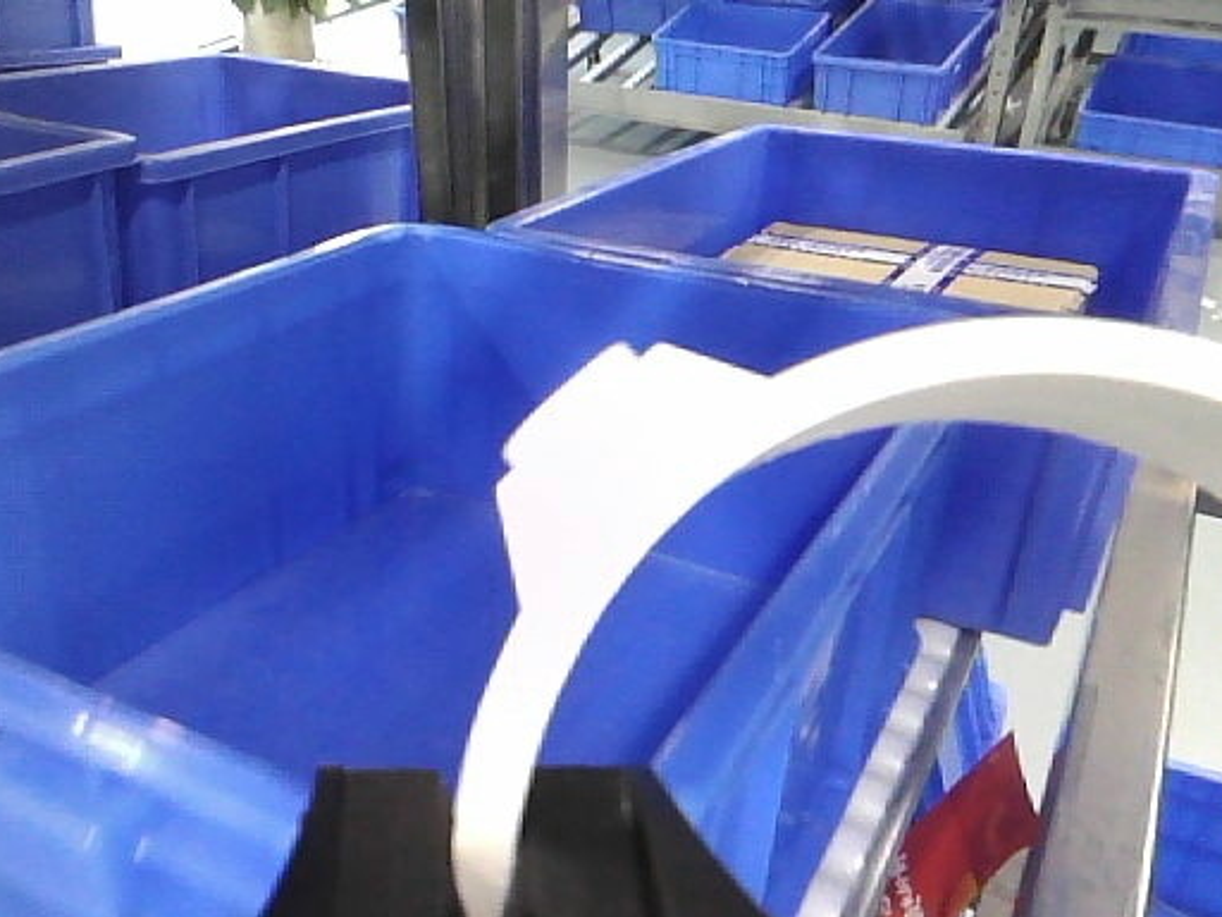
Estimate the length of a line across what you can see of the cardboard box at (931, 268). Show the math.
True span ≈ 24.6 cm
Edge pixels: (745, 242), (1092, 291)
Span in pixels = √((1092 - 745)² + (291 - 242)²) = 350 px
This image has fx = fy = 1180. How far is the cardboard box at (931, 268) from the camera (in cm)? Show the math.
Depth = focal length × true span / span in pixels = 1180 × 24.6 / 350 = 82.9 cm
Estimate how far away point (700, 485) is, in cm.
11.1
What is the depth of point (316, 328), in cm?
59.4
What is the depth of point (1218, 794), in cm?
107.4
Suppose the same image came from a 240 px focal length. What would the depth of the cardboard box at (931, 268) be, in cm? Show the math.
Depth = focal length × true span / span in pixels = 240 × 24.6 / 350 = 16.9 cm
